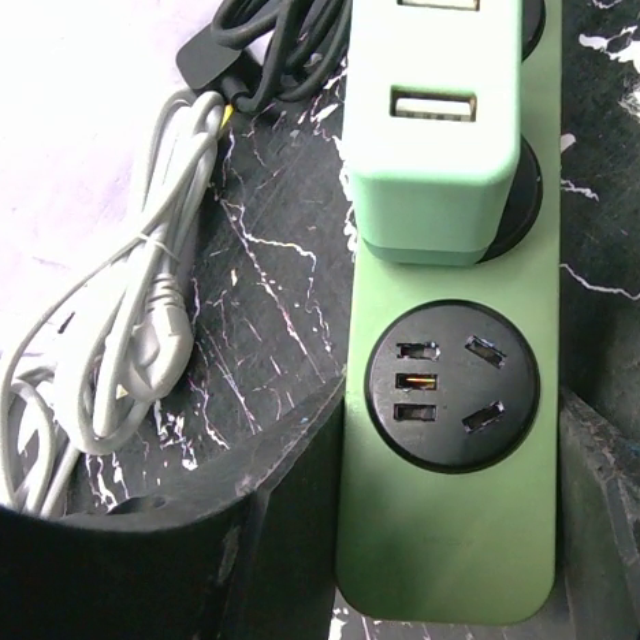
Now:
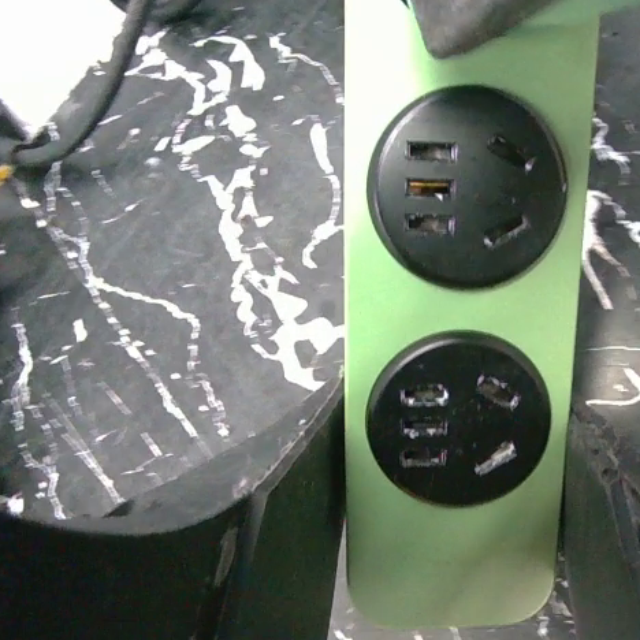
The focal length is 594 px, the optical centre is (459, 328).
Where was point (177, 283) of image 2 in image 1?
[304, 227]
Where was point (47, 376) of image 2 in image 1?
[209, 317]
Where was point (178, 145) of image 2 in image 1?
[313, 116]
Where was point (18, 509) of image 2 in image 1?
[181, 425]
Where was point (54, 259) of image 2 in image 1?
[221, 224]
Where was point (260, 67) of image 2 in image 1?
hidden
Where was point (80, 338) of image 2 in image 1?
[232, 284]
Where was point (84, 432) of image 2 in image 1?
[229, 359]
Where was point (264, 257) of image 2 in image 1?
hidden
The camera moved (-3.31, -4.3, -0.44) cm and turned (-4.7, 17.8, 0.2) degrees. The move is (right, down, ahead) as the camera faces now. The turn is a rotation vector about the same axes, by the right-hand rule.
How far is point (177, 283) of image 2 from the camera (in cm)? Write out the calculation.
Match in image 1: (304, 227)
Lens distortion: small
Corrected for the turn = (304, 227) rotated by (4.7, -17.8, -0.2) degrees = (75, 158)
Parallax in y = 158 − 283 = -125 px
Pixels from centre = 158 − 328 = -170 px
Depth = (focal length × move down − pixels from centre × move ahead) / parallax = (594 × (-4.3) − (-170) × (-0.44)) / (-125) = (-2554.2 − 74.8) / (-125) = -2629 / (-125) = 21.0 cm
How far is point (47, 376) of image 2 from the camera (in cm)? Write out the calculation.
Match in image 1: (209, 317)
Lens distortion: too large to triangulate
Depth by eye ≈ 22.4 cm
